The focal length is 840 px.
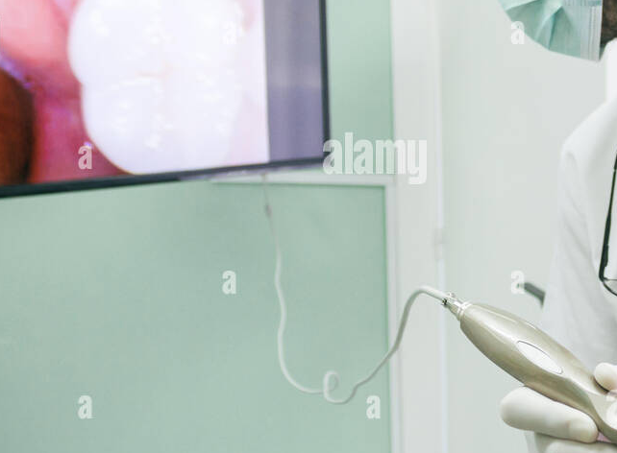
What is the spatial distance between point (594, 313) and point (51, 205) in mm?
1651

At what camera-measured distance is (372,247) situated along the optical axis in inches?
76.7

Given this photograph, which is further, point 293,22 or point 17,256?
point 17,256

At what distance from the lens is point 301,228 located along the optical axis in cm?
202

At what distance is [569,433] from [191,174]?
3.72 ft

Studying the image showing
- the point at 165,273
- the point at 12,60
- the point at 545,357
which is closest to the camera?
the point at 545,357

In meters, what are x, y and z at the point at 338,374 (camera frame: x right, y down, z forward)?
(0.07, 0.35, 2.02)

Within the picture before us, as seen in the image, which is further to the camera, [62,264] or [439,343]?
[62,264]

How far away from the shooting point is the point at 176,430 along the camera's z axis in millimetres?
2233

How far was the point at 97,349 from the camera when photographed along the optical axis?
2.32 metres

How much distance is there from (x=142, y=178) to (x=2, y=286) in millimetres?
933

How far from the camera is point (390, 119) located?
190 centimetres

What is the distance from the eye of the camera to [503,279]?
5.67ft

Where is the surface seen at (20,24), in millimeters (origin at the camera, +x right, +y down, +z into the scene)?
(-551, -390, 1653)

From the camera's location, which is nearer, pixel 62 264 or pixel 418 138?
pixel 418 138

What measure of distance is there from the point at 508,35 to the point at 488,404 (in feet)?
2.55

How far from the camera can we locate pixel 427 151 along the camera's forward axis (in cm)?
183

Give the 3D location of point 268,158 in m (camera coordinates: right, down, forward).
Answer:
(-0.08, -0.14, 1.79)

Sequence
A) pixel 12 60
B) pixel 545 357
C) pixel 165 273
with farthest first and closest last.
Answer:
pixel 165 273 > pixel 12 60 > pixel 545 357

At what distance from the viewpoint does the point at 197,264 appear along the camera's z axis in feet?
7.05

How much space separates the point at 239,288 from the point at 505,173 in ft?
2.46

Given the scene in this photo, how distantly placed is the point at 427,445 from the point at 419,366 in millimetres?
189

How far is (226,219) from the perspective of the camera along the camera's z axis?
2097 millimetres
